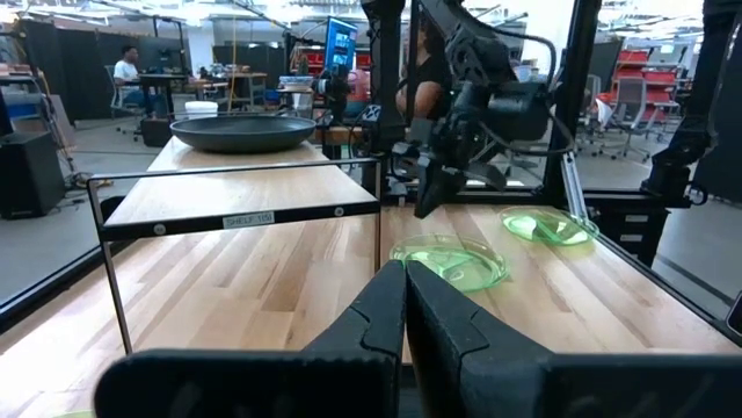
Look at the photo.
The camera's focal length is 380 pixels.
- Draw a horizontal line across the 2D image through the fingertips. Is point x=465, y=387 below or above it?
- below
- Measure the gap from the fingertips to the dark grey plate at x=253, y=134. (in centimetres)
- 35.8 centimetres
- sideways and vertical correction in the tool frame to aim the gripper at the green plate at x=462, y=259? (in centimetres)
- 11.4 centimetres right, 18.9 centimetres down
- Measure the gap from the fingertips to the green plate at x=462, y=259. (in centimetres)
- 44.0 centimetres
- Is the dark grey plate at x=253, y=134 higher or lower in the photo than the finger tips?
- higher
